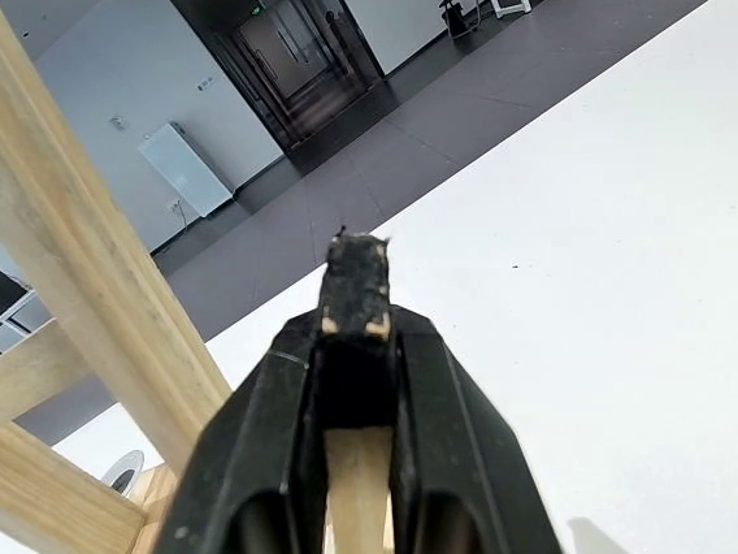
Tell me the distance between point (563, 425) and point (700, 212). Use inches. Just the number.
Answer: 5.0
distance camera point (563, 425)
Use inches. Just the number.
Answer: 6.1
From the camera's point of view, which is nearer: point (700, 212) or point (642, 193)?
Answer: point (700, 212)
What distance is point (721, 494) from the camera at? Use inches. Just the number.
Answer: 4.5
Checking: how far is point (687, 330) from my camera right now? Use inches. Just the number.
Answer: 6.1
